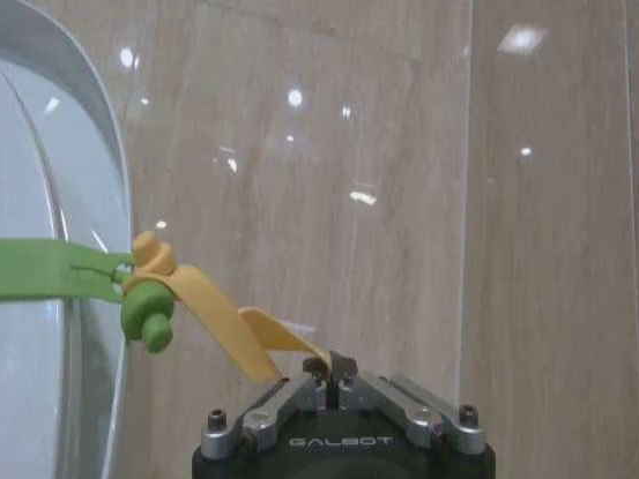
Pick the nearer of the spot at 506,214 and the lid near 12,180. The lid near 12,180.
